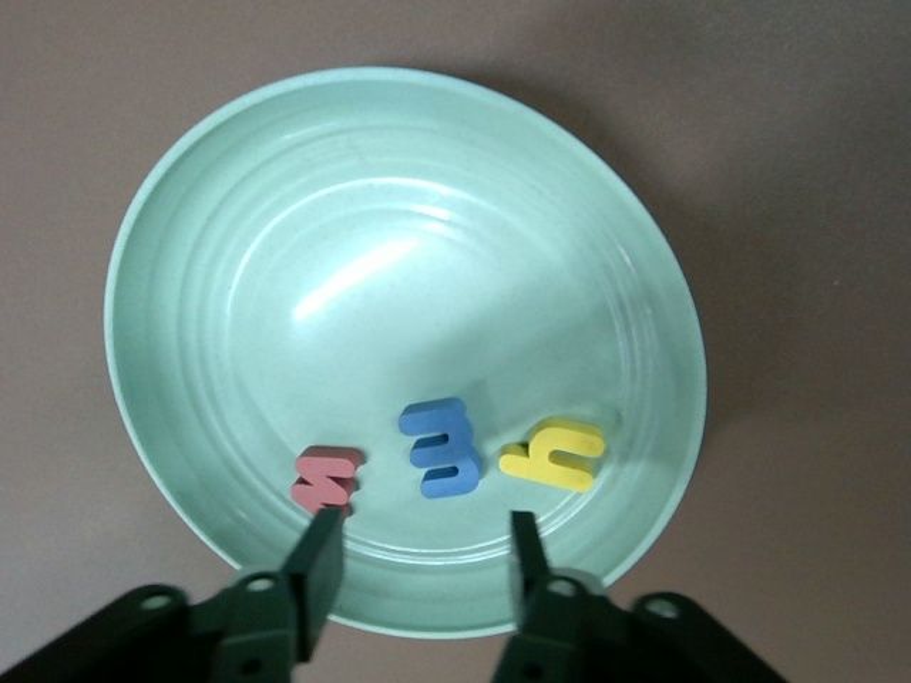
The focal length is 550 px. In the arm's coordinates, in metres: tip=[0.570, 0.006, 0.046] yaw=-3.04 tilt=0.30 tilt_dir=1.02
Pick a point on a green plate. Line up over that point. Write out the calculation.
Green plate: pixel (365, 242)
Spot straight below the gripper: (452, 479)
Gap right in the image ≈ -0.028 m
Gap up in the image ≈ 0.086 m
Image right, in the arm's axes = (cos(yaw), sin(yaw)) = (cos(-3.04), sin(-3.04)) = (-0.995, -0.101)
Image up, in the arm's axes = (-sin(yaw), cos(yaw)) = (0.101, -0.995)
Move = gap right × image right + gap up × image up = -0.028 × (-0.995, -0.101) + 0.086 × (0.101, -0.995) = (0.037, -0.083) m
Target = tip + move = (0.570, 0.006) + (0.037, -0.083) = (0.607, -0.077) m
Length of the move = √(0.037² + (-0.083)²) = 0.091 m
Already lined up (within 0.02 m)? 0.091 ≥ 0.02, so no
